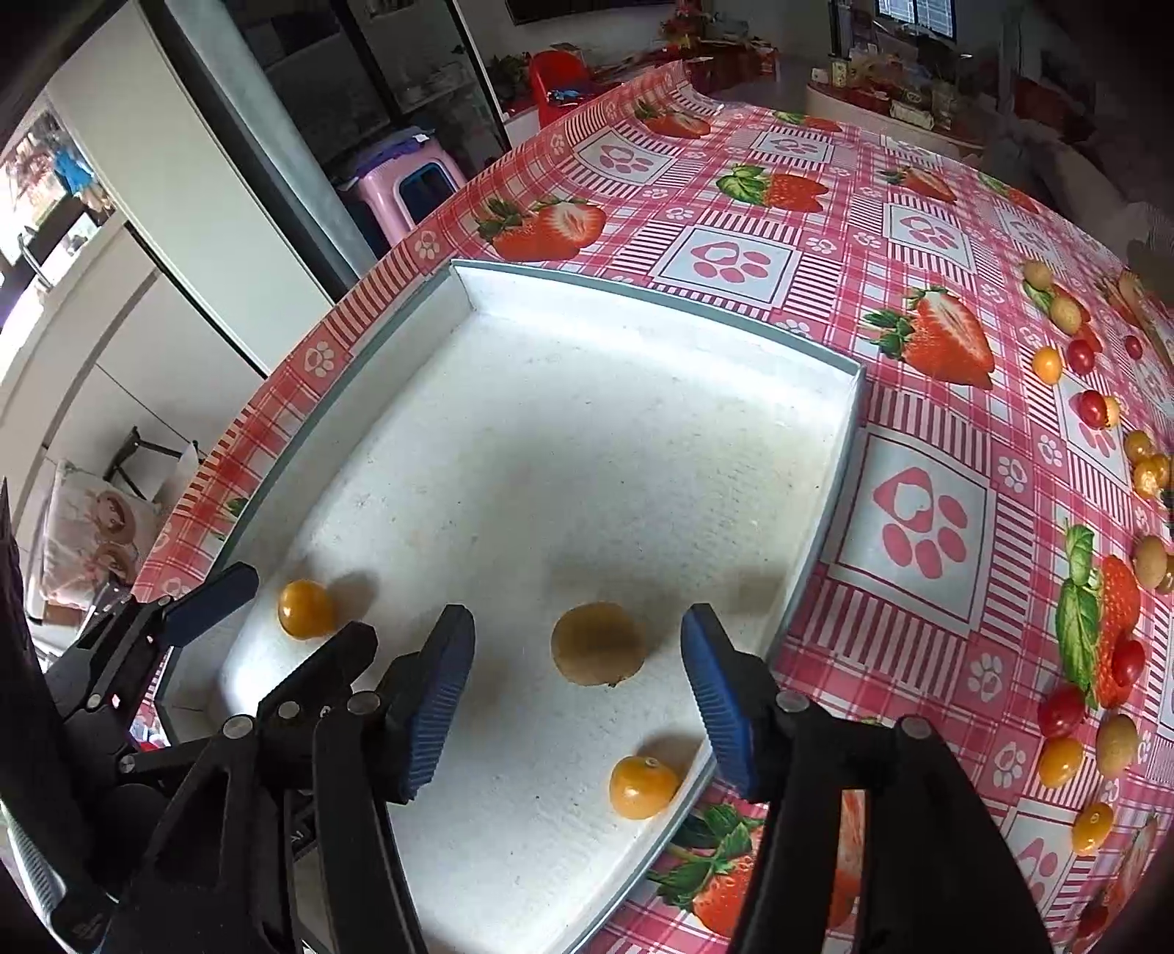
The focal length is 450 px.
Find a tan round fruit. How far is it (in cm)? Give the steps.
Position in the image: (596, 643)
Edge pixels: (551, 643), (644, 643)
Size in the image = 644 - 551 = 93 px
True size ≈ 2.8 cm
Depth = focal length × true size / size in the image = 450 × 2.8 / 93 = 13.5 cm
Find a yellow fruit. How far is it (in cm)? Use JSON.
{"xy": [642, 787], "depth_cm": 10.8}
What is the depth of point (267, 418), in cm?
19.1
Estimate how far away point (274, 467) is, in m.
0.175
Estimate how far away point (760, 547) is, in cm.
14.7
